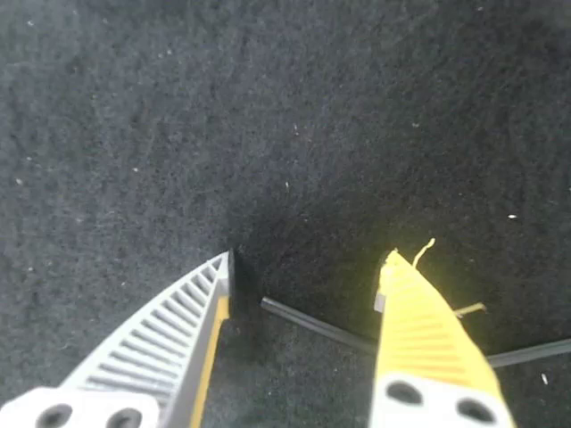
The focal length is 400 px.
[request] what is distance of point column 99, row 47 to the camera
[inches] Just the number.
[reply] 4.3
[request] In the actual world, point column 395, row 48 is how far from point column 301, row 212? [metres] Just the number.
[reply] 0.052
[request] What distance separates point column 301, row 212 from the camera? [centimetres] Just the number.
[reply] 12.0
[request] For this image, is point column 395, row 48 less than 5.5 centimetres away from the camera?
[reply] No.
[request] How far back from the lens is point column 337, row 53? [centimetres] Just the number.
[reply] 11.1
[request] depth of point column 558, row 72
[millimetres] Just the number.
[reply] 113
